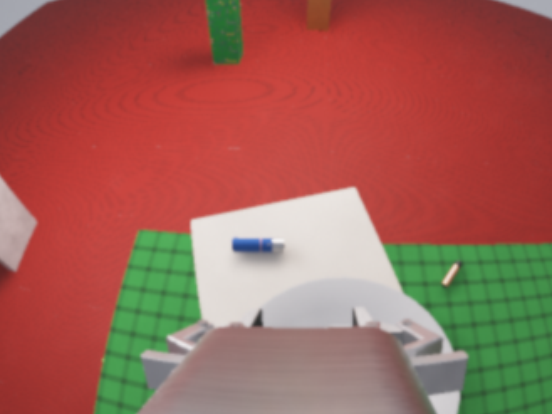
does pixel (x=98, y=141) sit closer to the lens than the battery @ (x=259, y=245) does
No
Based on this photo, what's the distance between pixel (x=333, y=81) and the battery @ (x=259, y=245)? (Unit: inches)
63.0 in
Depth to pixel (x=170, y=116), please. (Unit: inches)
64.4 in
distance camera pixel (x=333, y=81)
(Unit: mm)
1775 mm
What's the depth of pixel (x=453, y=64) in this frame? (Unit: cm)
193.9 cm
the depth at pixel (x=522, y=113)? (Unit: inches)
63.6 in
